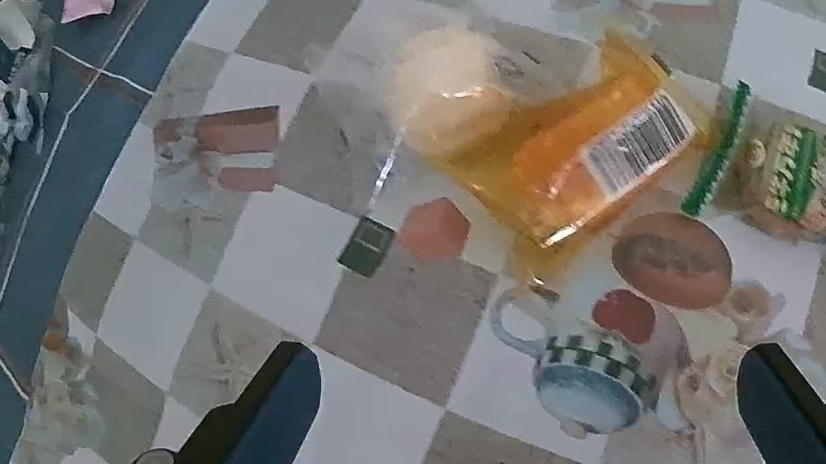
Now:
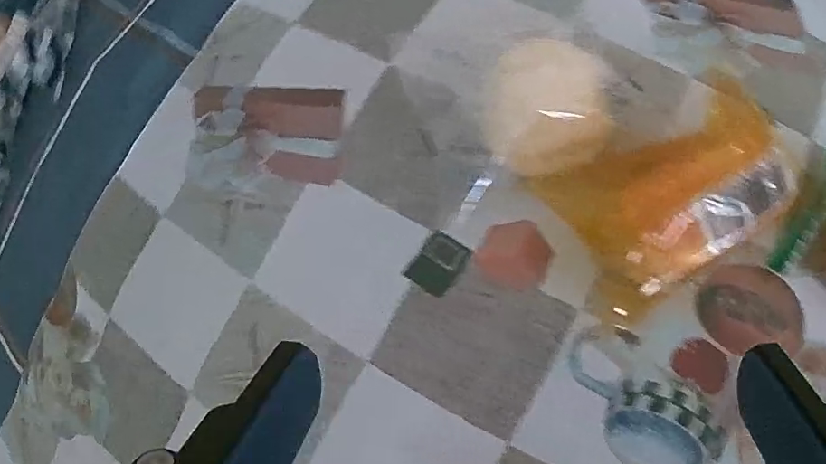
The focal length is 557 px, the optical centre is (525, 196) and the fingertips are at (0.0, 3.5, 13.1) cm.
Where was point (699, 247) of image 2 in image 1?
[595, 196]
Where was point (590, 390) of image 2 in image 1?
[516, 349]
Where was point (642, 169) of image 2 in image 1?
[532, 131]
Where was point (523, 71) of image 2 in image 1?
[416, 59]
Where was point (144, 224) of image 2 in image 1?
[119, 250]
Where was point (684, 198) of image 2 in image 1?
[571, 151]
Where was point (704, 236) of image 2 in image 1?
[598, 186]
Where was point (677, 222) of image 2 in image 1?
[566, 175]
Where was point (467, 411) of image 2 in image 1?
[404, 380]
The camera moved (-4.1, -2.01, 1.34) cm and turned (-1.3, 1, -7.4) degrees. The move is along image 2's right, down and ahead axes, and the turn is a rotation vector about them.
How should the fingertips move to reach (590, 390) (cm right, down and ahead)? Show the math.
Same point in image 1: (516, 349)
Lens distortion: small
With the camera's turn undone = (516, 349) rotated by (1.3, -1, 7.4) degrees = (488, 333)
Disparity in x = 488 - 590 = -102 px
Pixels from centre = 488 - 525 = -37 px
Depth = (focal length * move right - pixels from centre * move ahead) / disparity = (557 * (-4.1) - (-37) * 1.34) / (-102) = (-2283.7 - (-49.58)) / (-102) = -2234.12 / (-102) = 21.9 cm
Right of the camera: about 2.7 cm
Down from the camera: about 8.0 cm
From the fingertips = (right, down, depth) - fingertips = (2.7, 8.0, 21.9) - (0.0, 3.5, 13.1) = (2.7, 4.5, 8.8) cm
Between the fingers? no
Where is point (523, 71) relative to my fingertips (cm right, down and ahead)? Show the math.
Same point in image 1: (416, 59)
Lens distortion: small
With the camera's turn undone = (416, 59) rotated by (1.3, -1, 7.4) degrees = (425, 31)
Disparity in x = 425 - 523 = -98 px
Pixels from centre = 425 - 525 = -100 px
Depth = (focal length * move right - pixels from centre * move ahead) / disparity = (557 * (-4.1) - (-100) * 1.34) / (-98) = (-2283.7 - (-134)) / (-98) = -2149.7 / (-98) = 21.9 cm
Right of the camera = (x - centre x) * depth / focal length = (523 - 525) * 21.9 / 557 = -0.1 cm
Down from the camera = (y - centre y) * depth / focal length = (71 - 196) * 21.9 / 557 = -4.9 cm
From the fingertips = (right, down, depth) - fingertips = (-0.1, -4.9, 21.9) - (0.0, 3.5, 13.1) = (-0.1, -8.4, 8.8) cm
Between the fingers? no
